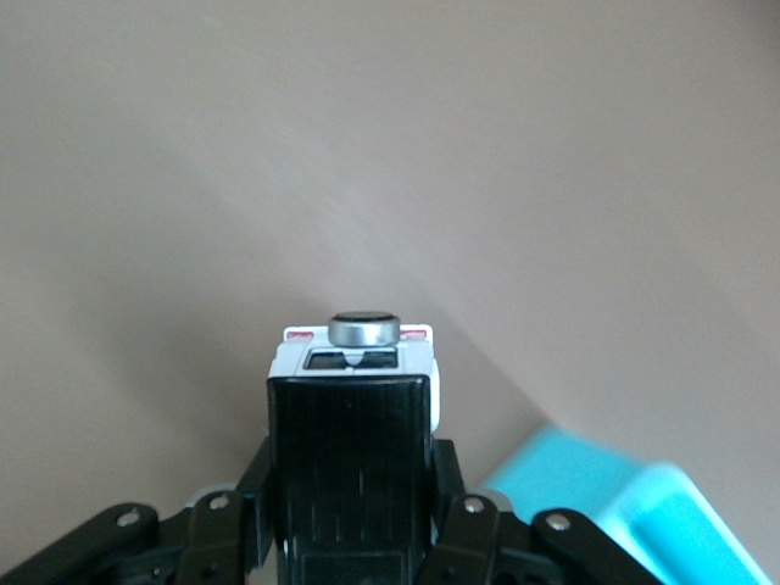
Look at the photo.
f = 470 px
Q1. Tell me the distance between the jeep at [293, 357] and the round grey disc at [365, 328]. Give it in inches.
A1. Around 0.8 inches.

Q2. Can u tell how long the round grey disc is
Give it in inches.
A2. Around 0.8 inches.

Q3. Compare the round grey disc with the bin: which one is closer to the camera?
A3. The round grey disc.

Q4. So how far away from us is the jeep in this picture (inches)?
A4. Around 5.1 inches.

